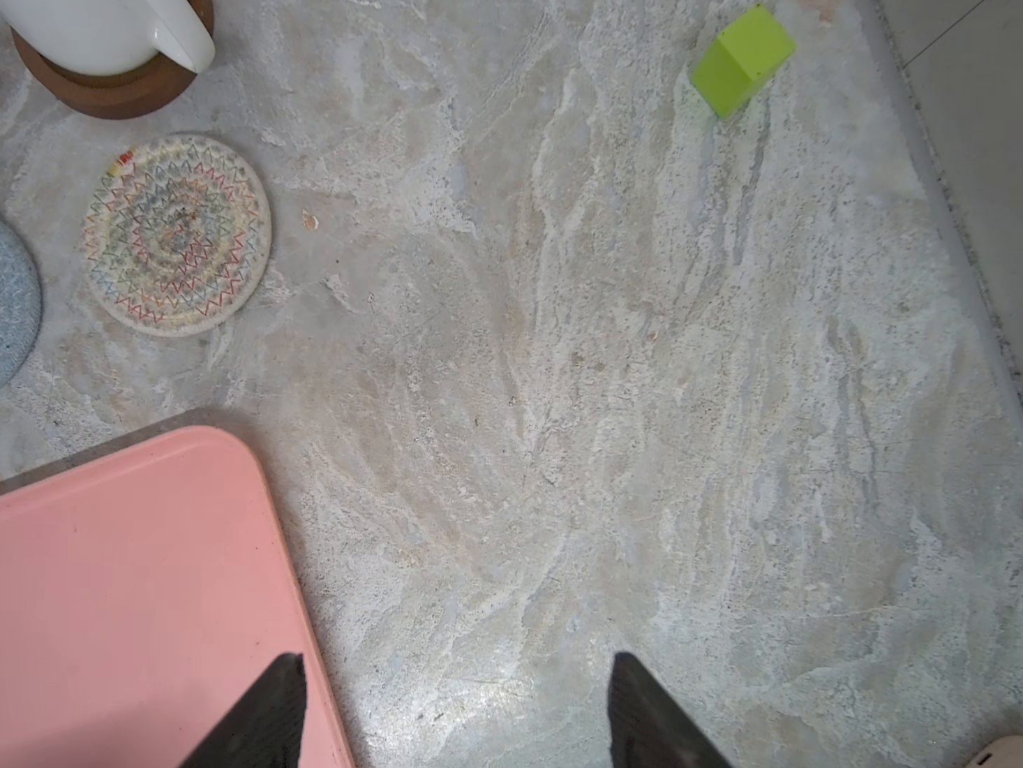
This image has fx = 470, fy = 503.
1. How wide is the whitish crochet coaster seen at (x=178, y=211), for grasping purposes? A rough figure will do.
0.10 m
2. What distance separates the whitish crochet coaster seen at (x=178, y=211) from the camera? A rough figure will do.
0.26 m
